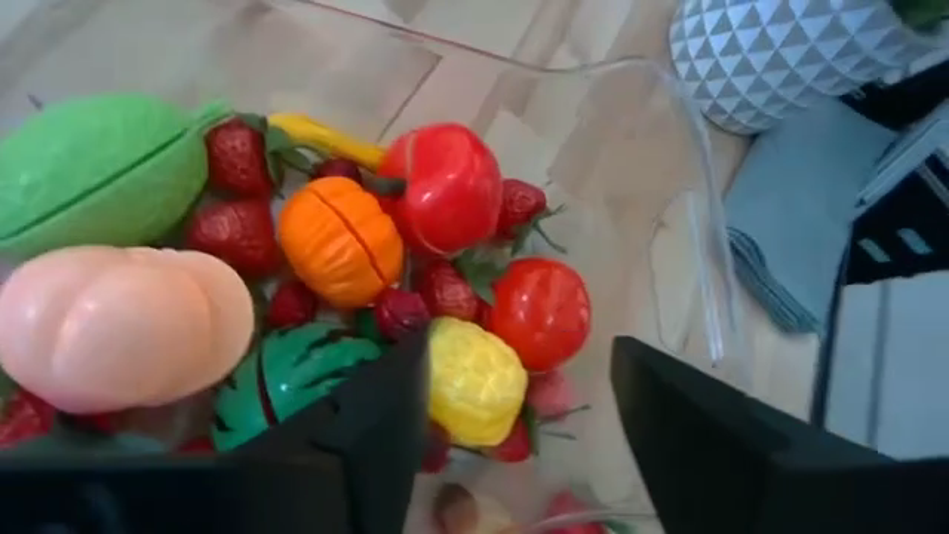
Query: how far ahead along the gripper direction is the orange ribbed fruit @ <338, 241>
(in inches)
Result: 2.7
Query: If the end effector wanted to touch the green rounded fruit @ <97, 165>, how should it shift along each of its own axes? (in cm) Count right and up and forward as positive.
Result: -13.0, 3.6, 5.5
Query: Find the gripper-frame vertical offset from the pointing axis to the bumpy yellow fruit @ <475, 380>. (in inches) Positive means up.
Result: -1.9
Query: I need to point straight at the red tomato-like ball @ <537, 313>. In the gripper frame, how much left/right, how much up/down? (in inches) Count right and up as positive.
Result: 0.6, -1.4
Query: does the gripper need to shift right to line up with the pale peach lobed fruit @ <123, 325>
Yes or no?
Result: No
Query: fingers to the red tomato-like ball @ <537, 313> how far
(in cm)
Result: 10.6
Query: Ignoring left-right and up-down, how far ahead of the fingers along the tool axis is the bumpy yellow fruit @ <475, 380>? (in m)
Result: 0.067
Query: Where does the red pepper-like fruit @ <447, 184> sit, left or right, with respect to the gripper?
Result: left
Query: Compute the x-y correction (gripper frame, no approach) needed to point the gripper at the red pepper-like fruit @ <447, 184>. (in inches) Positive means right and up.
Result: -0.9, 0.9
